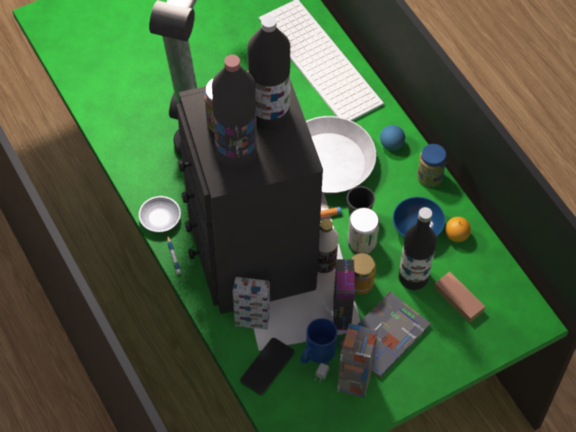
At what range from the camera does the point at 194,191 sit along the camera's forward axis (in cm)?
294.6

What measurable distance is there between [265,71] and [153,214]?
2.607ft

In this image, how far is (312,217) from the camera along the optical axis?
2923 mm

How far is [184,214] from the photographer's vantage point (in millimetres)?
3338

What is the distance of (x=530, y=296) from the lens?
3.221 meters

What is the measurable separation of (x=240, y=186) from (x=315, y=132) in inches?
29.38

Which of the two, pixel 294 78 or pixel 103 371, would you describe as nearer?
pixel 103 371

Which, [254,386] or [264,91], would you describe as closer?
[264,91]

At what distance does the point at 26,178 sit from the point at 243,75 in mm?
798

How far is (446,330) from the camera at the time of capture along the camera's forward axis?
10.399 ft

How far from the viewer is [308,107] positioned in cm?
351.9

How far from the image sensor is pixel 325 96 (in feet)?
11.551

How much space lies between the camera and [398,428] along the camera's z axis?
371.7cm

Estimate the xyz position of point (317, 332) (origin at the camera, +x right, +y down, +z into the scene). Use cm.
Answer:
(7.0, 27.9, 312.9)

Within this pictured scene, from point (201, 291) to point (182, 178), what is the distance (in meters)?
0.339

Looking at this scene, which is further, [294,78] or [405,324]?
[294,78]

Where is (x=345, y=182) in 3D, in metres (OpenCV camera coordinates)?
(0.151, -0.087, 3.386)
